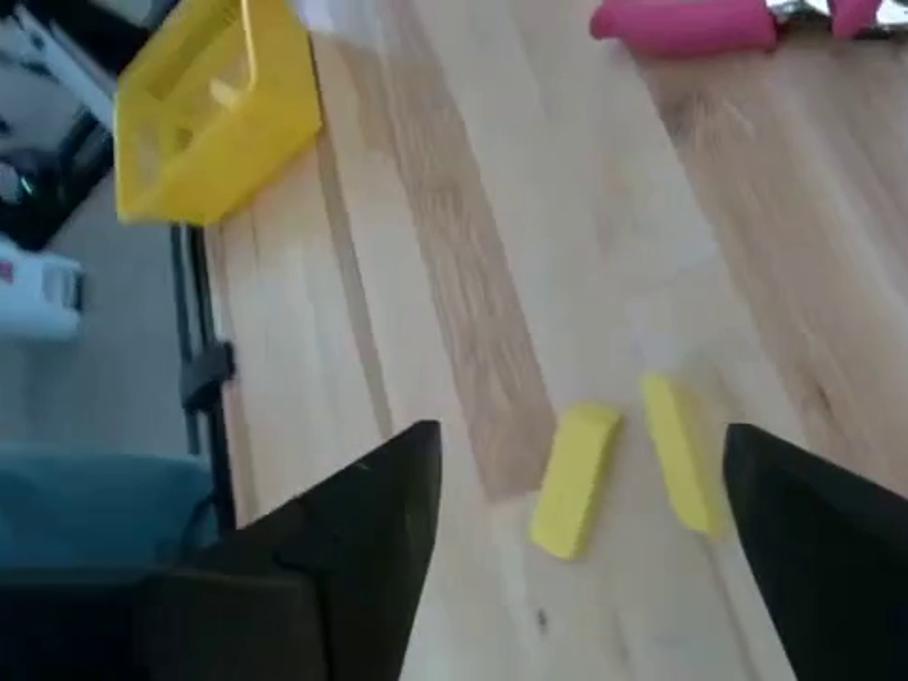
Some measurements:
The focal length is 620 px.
Would shoving the yellow bin near (182, 97) rightward bring it closer to the middle of the picture?
A) yes
B) no
A
Suppose the image were accidentally flipped top-to-bottom. On which side of centre would the yellow bin near (182, 97) then be, right or left?
A) right
B) left
B
